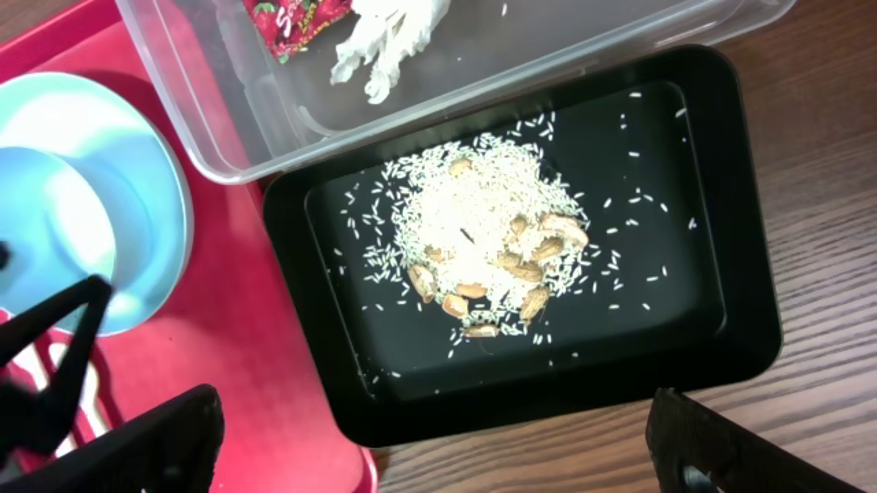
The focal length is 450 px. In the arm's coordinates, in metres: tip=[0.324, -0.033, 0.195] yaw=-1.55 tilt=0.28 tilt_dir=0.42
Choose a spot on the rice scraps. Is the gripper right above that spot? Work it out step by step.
Rice scraps: at (478, 240)
Going straight down, the gripper lands at: (469, 248)
Error right in the picture ≈ 0.005 m
Error up in the picture ≈ 0.005 m
Picture right, in the arm's axes = (cos(yaw), sin(yaw)) = (cos(-1.55), sin(-1.55)) = (0.021, -1.000)
Picture up, in the arm's axes = (-sin(yaw), cos(yaw)) = (1.000, 0.021)
Move = error right × picture right + error up × picture up = 0.005 × (0.021, -1.000) + 0.005 × (1.000, 0.021) = (0.005, -0.005) m
Target = tip + move = (0.324, -0.033) + (0.005, -0.005) = (0.329, -0.038) m
Length of the move = √(0.005² + (-0.005)²) = 0.007 m
Lined up (within 0.02 m)? 0.007 < 0.02, so yes
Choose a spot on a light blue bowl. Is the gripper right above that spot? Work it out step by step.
Light blue bowl: at (50, 218)
Going straight down, the gripper lands at: (469, 248)
Error right in the picture ≈ -0.313 m
Error up in the picture ≈ 0.015 m
Picture right, in the arm's axes = (cos(yaw), sin(yaw)) = (cos(-1.55), sin(-1.55)) = (0.021, -1.000)
Picture up, in the arm's axes = (-sin(yaw), cos(yaw)) = (1.000, 0.021)
Move = error right × picture right + error up × picture up = -0.313 × (0.021, -1.000) + 0.015 × (1.000, 0.021) = (0.008, 0.313) m
Target = tip + move = (0.324, -0.033) + (0.008, 0.313) = (0.332, 0.280) m
Length of the move = √(0.008² + 0.313²) = 0.313 m
Lined up (within 0.02 m)? 0.313 ≥ 0.02, so no
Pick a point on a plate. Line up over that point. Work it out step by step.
Plate: at (144, 178)
Going straight down, the gripper lands at: (469, 248)
Error right in the picture ≈ -0.222 m
Error up in the picture ≈ 0.044 m
Picture right, in the arm's axes = (cos(yaw), sin(yaw)) = (cos(-1.55), sin(-1.55)) = (0.021, -1.000)
Picture up, in the arm's axes = (-sin(yaw), cos(yaw)) = (1.000, 0.021)
Move = error right × picture right + error up × picture up = -0.222 × (0.021, -1.000) + 0.044 × (1.000, 0.021) = (0.039, 0.223) m
Target = tip + move = (0.324, -0.033) + (0.039, 0.223) = (0.363, 0.190) m
Length of the move = √(0.039² + 0.223²) = 0.226 m
Lined up before the move (within 0.02 m)? 0.226 ≥ 0.02, so no
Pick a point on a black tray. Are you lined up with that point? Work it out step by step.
Black tray: at (713, 301)
Going straight down, the gripper lands at: (469, 248)
Error right in the picture ≈ 0.152 m
Error up in the picture ≈ -0.031 m
Picture right, in the arm's axes = (cos(yaw), sin(yaw)) = (cos(-1.55), sin(-1.55)) = (0.021, -1.000)
Picture up, in the arm's axes = (-sin(yaw), cos(yaw)) = (1.000, 0.021)
Move = error right × picture right + error up × picture up = 0.152 × (0.021, -1.000) + (-0.031) × (1.000, 0.021) = (-0.028, -0.153) m
Target = tip + move = (0.324, -0.033) + (-0.028, -0.153) = (0.296, -0.186) m
Length of the move = √((-0.028)² + (-0.153)²) = 0.156 m
Lined up (within 0.02 m)? 0.156 ≥ 0.02, so no
